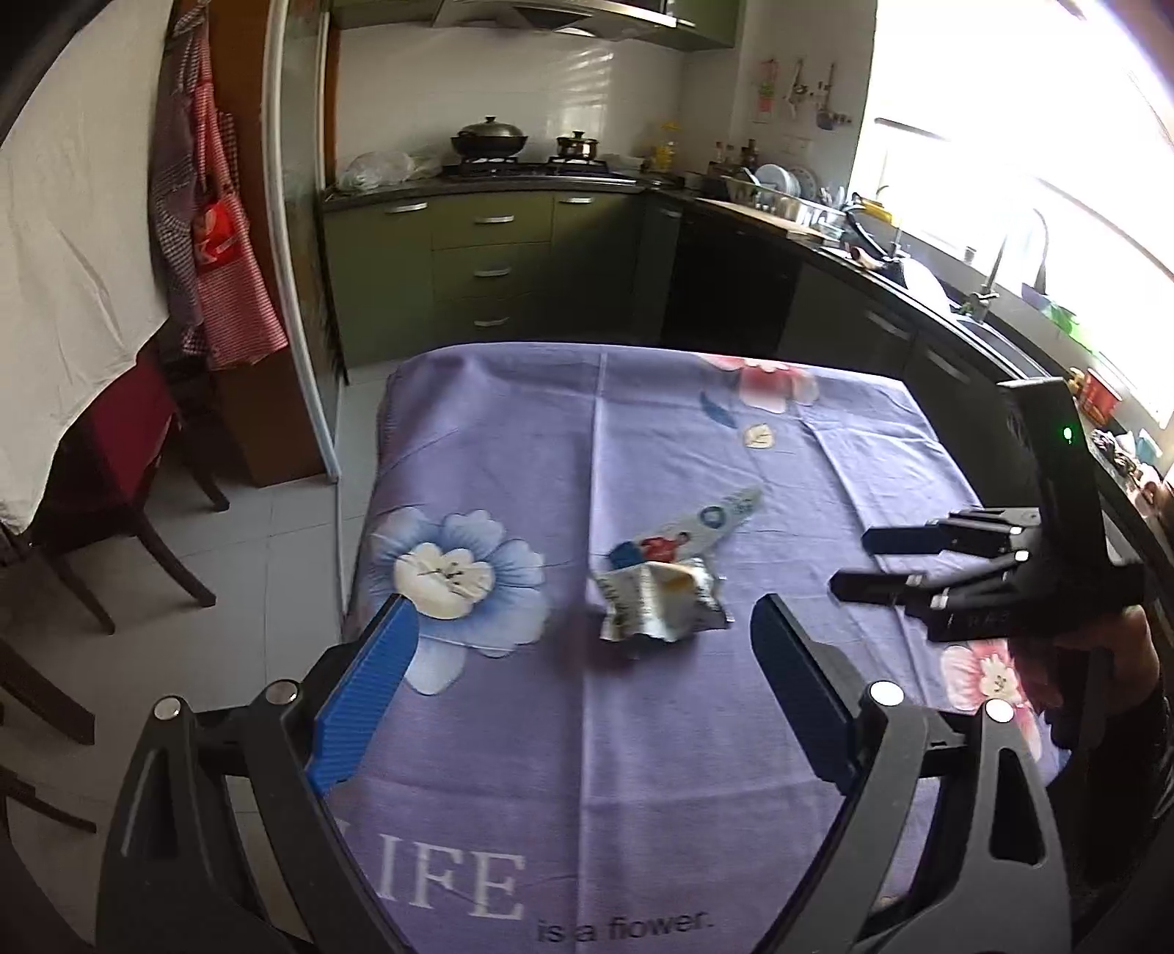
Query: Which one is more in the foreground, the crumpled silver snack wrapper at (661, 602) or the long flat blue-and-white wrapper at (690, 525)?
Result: the crumpled silver snack wrapper
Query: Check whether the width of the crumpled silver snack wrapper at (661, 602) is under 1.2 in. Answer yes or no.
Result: no
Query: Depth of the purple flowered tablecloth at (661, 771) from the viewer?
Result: roughly 20.3 cm
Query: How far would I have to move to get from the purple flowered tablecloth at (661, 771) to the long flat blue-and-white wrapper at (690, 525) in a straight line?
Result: roughly 16.4 cm
